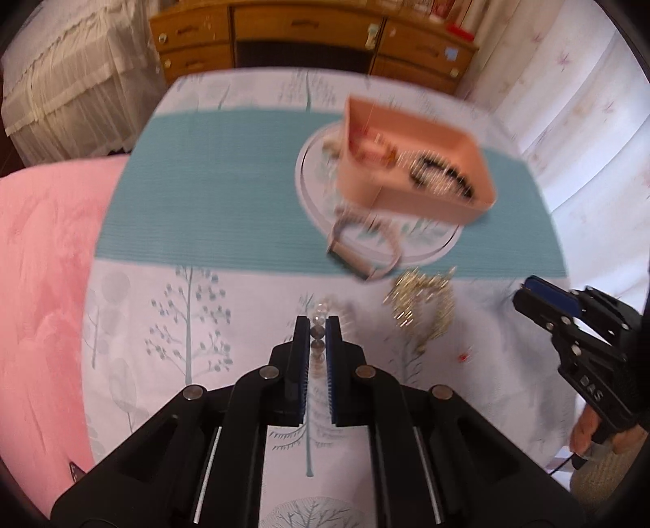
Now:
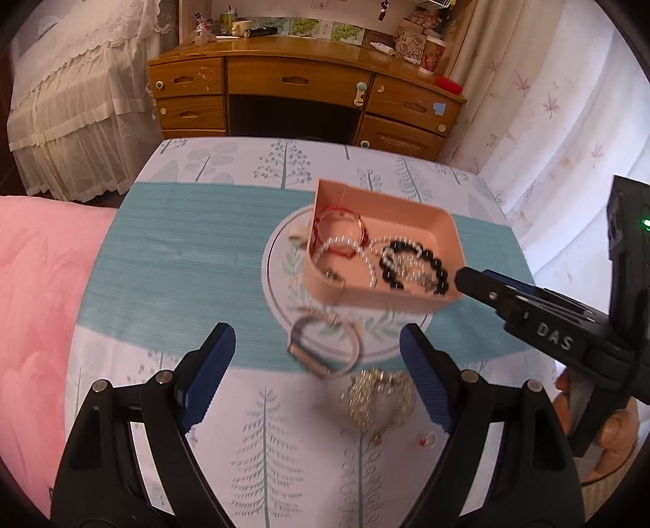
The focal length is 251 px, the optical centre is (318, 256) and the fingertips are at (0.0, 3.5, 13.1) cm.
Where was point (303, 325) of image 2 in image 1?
[343, 227]
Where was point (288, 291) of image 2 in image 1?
[324, 196]
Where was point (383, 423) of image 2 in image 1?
[426, 330]
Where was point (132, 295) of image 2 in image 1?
[154, 216]
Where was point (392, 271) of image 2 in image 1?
[422, 183]
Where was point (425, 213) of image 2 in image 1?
[449, 134]
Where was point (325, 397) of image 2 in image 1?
[366, 301]
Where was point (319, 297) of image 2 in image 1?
[356, 200]
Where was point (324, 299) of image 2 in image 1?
[362, 202]
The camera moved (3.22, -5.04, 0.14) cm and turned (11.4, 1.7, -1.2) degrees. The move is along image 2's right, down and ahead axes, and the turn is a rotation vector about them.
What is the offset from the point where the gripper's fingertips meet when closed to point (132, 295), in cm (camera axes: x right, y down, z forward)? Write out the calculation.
Match in image 1: (154, 216)
Lens distortion: too large to triangulate
Estimated depth: about 24.0 cm
Right of the camera: about -22.7 cm
Down from the camera: about 4.7 cm
From the fingertips = (right, down, depth) - fingertips = (-22.7, 4.7, 24.0) - (0.0, 3.5, 13.1) = (-22.7, 1.2, 10.9) cm
Between the fingers? no
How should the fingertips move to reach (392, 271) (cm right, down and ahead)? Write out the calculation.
Match in image 1: (422, 183)
Lens distortion: too large to triangulate
Estimated depth: about 29.5 cm
Right of the camera: about 9.0 cm
Down from the camera: about 1.8 cm
From the fingertips = (right, down, depth) - fingertips = (9.0, 1.8, 29.5) - (0.0, 3.5, 13.1) = (9.0, -1.7, 16.4) cm
Between the fingers? no
